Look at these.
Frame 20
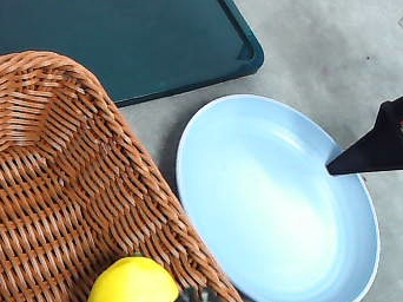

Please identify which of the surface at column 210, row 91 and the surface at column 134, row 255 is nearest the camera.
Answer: The surface at column 134, row 255.
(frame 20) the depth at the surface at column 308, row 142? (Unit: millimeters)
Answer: 517 millimeters.
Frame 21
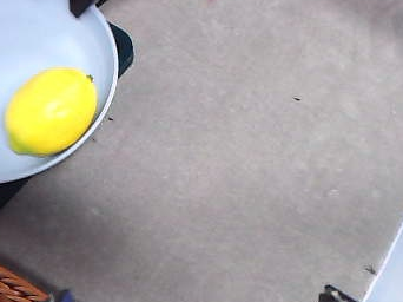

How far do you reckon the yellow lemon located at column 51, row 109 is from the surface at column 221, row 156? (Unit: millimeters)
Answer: 142 millimeters.
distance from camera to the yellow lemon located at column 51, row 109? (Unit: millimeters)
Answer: 410 millimeters.
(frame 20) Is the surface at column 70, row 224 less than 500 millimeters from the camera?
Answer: Yes.
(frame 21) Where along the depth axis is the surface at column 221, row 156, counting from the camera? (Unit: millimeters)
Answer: 455 millimeters.
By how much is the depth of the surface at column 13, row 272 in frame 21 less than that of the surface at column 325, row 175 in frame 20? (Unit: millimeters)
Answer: 108 millimeters.
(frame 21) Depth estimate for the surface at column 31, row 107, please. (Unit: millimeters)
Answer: 412 millimeters.
